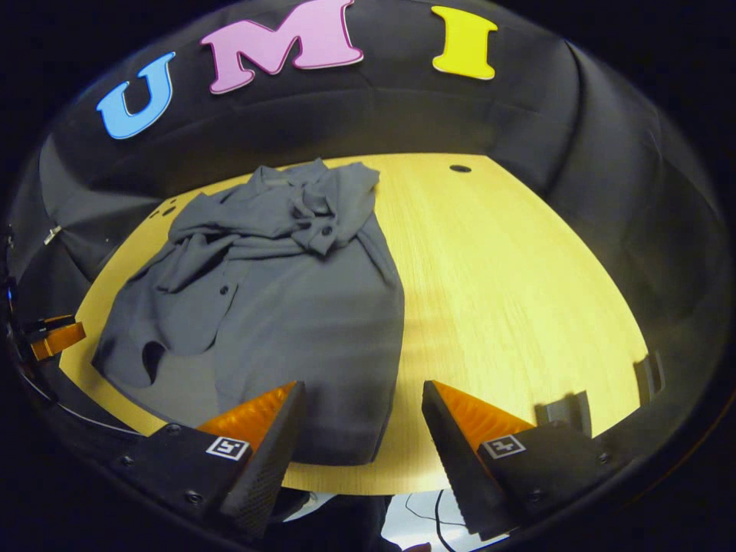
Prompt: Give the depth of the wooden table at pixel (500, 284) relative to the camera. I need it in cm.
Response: around 24.7 cm

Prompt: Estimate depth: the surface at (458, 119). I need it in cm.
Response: around 49.7 cm

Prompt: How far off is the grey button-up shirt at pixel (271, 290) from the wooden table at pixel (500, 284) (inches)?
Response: around 10.1 in

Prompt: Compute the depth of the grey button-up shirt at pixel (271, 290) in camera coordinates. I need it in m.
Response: around 0.261 m

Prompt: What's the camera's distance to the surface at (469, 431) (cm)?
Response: around 7.8 cm

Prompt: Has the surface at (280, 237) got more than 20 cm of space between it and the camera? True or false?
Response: true

